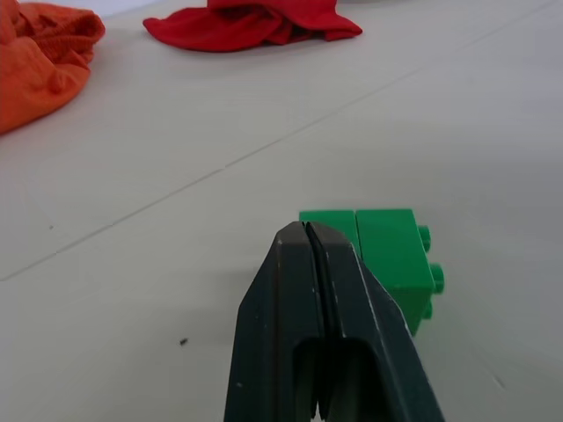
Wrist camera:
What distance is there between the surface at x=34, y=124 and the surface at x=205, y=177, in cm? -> Just about 17.8 centimetres.
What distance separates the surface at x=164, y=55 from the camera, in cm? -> Its depth is about 35.1 centimetres.
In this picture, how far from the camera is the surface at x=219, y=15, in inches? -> I'd say 13.5 inches.
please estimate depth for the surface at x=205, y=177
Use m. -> About 0.193 metres.
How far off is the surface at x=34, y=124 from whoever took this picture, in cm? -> I'd estimate 27.0 centimetres.
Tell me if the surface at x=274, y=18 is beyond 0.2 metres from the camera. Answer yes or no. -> Yes
